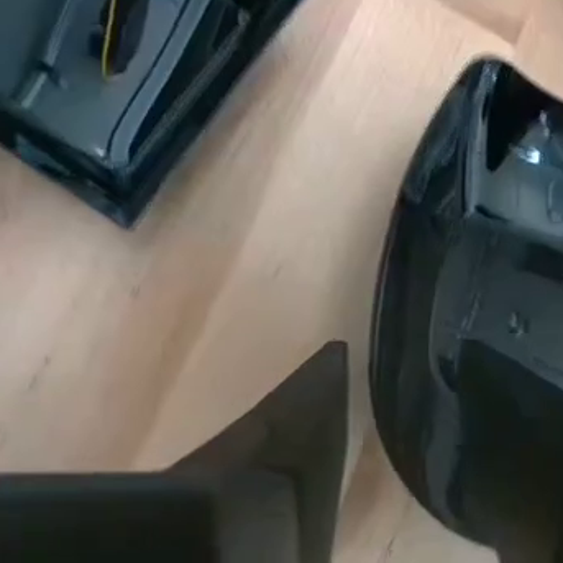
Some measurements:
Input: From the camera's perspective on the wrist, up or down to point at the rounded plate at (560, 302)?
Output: Up.
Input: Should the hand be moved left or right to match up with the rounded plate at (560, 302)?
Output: Right.
